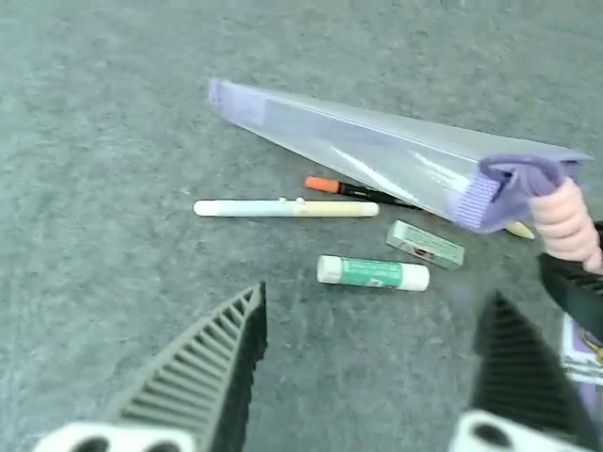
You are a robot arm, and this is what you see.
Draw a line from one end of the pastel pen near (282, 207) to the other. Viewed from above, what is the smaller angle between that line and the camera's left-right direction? 4 deg
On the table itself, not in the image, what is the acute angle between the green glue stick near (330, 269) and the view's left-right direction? 2 deg
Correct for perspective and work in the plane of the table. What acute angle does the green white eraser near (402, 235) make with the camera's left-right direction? 21 deg
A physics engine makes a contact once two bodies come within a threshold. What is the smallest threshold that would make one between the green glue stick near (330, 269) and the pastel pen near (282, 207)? 34 millimeters
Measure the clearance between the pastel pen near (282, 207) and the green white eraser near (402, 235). 15 millimeters
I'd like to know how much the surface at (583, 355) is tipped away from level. 0 deg
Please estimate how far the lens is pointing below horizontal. 64 deg
